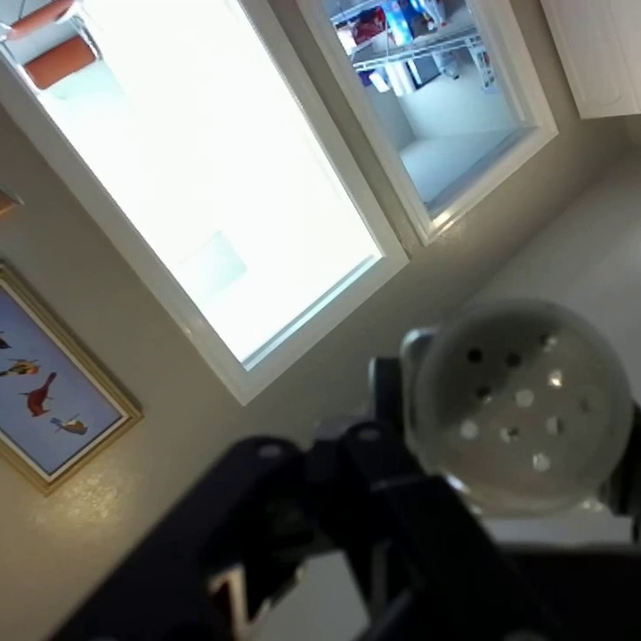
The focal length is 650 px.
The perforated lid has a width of 4.6 cm.
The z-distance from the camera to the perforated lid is 13.6 cm.
